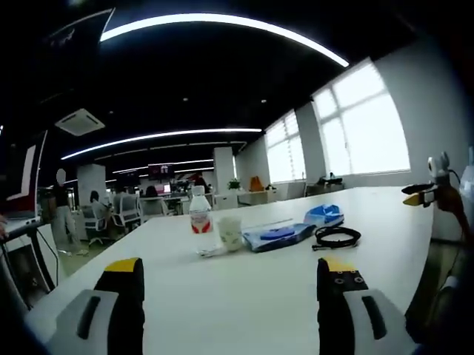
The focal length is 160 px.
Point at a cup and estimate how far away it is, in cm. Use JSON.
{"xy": [229, 225], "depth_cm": 37.9}
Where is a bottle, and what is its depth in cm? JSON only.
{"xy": [200, 207], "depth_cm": 36.7}
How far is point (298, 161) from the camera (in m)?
3.634
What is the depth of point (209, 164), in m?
5.805
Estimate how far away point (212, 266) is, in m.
0.314
